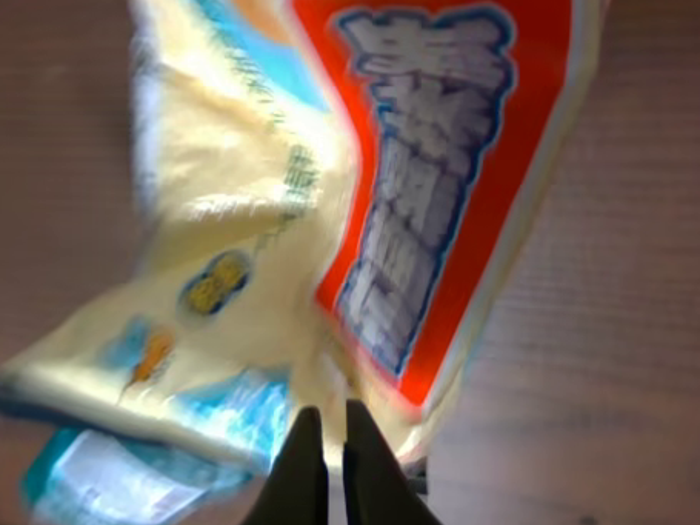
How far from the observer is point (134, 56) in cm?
14.3

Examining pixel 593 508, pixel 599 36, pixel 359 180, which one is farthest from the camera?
pixel 593 508

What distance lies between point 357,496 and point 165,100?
0.417ft

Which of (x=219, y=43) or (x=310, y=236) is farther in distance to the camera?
(x=310, y=236)

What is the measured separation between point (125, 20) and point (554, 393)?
7.30 inches

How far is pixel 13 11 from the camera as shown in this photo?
0.14 meters

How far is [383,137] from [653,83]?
0.216ft

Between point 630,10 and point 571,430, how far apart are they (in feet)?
0.47

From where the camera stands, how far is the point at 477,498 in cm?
22.5

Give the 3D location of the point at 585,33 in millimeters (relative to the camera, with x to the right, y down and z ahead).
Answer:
(55, -54, 120)

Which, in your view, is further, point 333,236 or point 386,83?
point 333,236

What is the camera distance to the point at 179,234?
0.556ft

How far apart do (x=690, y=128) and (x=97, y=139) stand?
0.562ft

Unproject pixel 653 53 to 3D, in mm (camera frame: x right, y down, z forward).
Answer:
(71, -49, 121)

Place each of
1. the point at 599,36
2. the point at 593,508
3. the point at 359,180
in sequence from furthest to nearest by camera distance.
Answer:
the point at 593,508
the point at 359,180
the point at 599,36

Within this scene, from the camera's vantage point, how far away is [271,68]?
0.449 feet

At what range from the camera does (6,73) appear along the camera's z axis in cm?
15.3

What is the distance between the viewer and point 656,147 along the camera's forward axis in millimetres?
132

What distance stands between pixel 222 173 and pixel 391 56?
0.06m

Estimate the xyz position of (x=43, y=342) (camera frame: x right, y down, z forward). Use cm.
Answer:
(-14.0, 3.6, 21.8)

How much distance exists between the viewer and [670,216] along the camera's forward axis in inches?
5.58

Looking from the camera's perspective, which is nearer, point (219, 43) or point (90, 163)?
point (219, 43)

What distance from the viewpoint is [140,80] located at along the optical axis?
5.73 inches
